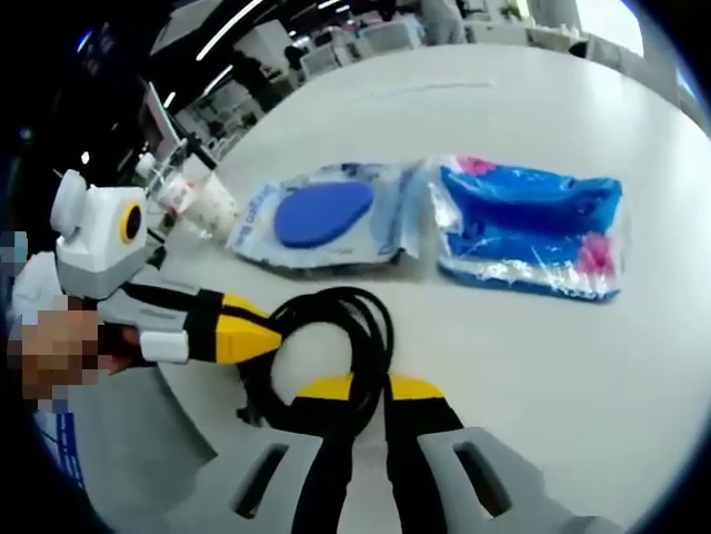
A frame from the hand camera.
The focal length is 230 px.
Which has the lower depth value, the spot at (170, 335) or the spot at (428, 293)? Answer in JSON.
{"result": "spot at (170, 335)"}
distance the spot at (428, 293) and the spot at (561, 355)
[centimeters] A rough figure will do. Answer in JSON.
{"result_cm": 9}
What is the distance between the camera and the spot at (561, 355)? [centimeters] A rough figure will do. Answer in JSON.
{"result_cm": 9}
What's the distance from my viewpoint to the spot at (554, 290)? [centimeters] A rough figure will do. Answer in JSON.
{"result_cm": 11}
